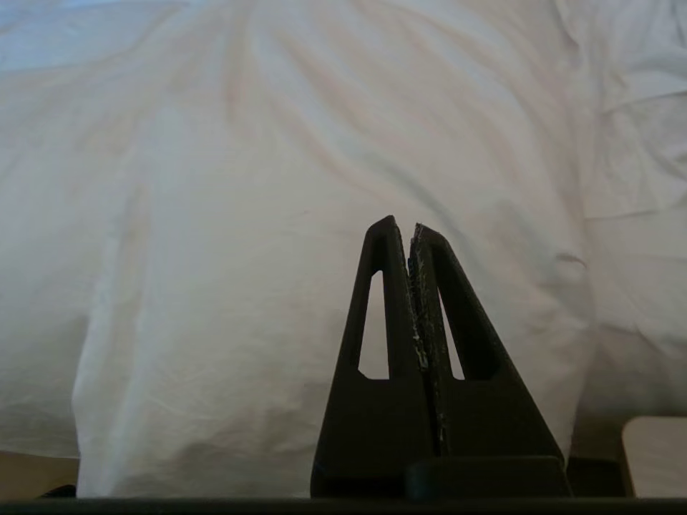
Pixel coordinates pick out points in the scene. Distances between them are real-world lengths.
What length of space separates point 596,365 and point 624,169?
0.156 meters

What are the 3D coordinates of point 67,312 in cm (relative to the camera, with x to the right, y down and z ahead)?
(-22.3, 4.5, 38.9)

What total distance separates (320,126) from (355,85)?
0.049 meters

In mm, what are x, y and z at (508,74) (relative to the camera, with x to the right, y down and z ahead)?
(123, -136, 337)

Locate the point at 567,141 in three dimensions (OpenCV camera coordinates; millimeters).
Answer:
(157, -81, 313)

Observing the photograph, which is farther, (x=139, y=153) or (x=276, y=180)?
(x=139, y=153)

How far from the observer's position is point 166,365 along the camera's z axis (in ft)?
1.068

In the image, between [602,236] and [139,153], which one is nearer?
[602,236]

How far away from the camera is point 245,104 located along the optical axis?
381 millimetres

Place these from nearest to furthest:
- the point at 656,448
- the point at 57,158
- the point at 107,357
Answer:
the point at 656,448
the point at 107,357
the point at 57,158

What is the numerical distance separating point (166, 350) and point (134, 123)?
25.7cm

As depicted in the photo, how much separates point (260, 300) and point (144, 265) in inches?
4.50

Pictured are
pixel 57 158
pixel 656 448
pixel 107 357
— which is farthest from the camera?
pixel 57 158

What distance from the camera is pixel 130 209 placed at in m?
0.384

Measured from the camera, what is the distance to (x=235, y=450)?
33.4cm

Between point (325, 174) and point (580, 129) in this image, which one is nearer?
point (325, 174)

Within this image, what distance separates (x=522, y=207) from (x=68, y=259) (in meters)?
0.358

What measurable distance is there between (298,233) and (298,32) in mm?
232

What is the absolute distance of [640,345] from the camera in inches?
12.74

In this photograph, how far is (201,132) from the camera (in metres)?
0.378

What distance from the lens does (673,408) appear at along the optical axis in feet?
1.114

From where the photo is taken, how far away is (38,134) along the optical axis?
483mm

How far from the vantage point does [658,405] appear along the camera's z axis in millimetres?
342
